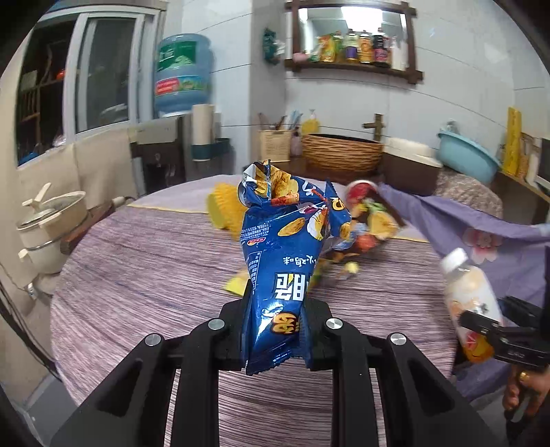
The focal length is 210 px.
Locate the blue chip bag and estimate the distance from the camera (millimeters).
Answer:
(285, 261), 105 millimeters

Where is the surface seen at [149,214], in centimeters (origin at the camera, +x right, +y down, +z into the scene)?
(-31.1, -4.0, 45.3)

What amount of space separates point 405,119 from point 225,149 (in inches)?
37.90

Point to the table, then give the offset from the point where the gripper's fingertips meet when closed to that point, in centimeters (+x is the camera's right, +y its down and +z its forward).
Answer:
[144,275], offset (-20.2, 3.4, 14.5)

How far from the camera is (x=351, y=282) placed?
0.939ft

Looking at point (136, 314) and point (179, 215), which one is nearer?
point (136, 314)

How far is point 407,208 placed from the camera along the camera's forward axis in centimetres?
64.4

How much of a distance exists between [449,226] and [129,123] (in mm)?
1460

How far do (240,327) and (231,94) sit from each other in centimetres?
102.0

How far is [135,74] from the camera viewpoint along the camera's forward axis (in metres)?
0.669

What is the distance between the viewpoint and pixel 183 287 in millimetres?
265

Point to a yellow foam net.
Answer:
[223,210]

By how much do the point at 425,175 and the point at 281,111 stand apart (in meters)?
0.862

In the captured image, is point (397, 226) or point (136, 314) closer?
point (136, 314)

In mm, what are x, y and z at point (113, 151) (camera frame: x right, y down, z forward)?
(-763, -373, 725)

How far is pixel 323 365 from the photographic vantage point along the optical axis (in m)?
0.062

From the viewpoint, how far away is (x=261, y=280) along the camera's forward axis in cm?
10.1

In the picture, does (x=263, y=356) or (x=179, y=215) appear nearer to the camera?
(x=263, y=356)

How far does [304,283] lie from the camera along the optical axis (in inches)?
3.87

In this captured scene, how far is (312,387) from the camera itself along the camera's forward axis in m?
0.155
